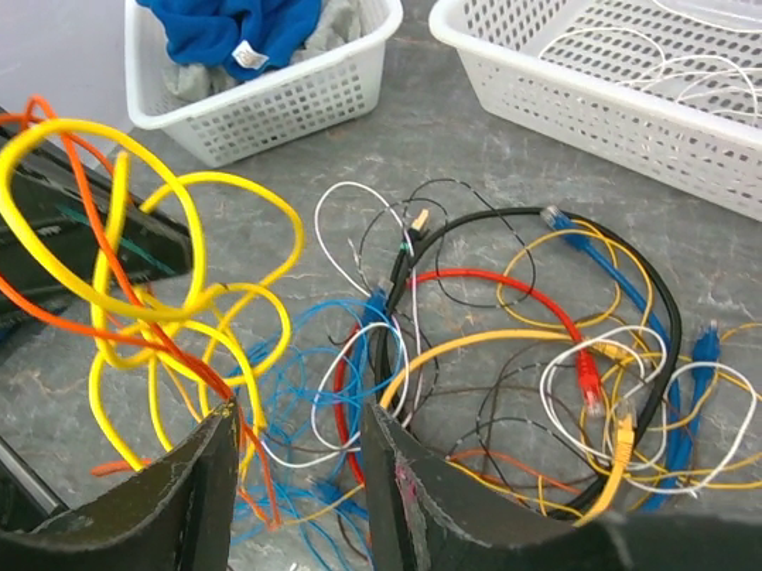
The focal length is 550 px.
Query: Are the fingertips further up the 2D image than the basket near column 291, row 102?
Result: no
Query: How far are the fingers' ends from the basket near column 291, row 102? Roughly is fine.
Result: 44 centimetres
